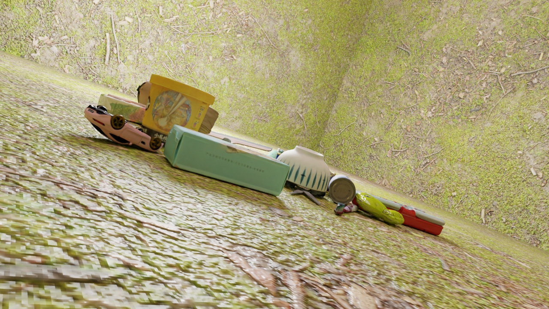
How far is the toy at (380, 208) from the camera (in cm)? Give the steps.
Edges: (355, 195), (402, 223)
Real size ~ 10.7 cm
Size in pixels = sqrt((402 - 355)**2 + (223 - 195)**2) = 55 px
Focal length ~ 390 px
Distance = focal length * real size / size in pixels = 390 * 10.7 / 55 = 75.9 cm
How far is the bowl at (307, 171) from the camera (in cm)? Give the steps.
Edges: (277, 157), (330, 180)
Real size ~ 11.3 cm
Size in pixels = sqrt((330 - 277)**2 + (180 - 157)**2) = 58 px
Distance = focal length * real size / size in pixels = 390 * 11.3 / 58 = 76.0 cm
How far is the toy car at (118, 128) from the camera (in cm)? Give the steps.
Edges: (85, 108), (156, 151)
Real size ~ 11.6 cm
Size in pixels = sqrt((156 - 85)**2 + (151 - 108)**2) = 83 px
Distance = focal length * real size / size in pixels = 390 * 11.6 / 83 = 54.5 cm
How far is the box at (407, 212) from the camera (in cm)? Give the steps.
Edges: (374, 197), (444, 221)
Real size ~ 16.3 cm
Size in pixels = sqrt((444 - 374)**2 + (221 - 197)**2) = 74 px
Distance = focal length * real size / size in pixels = 390 * 16.3 / 74 = 85.9 cm
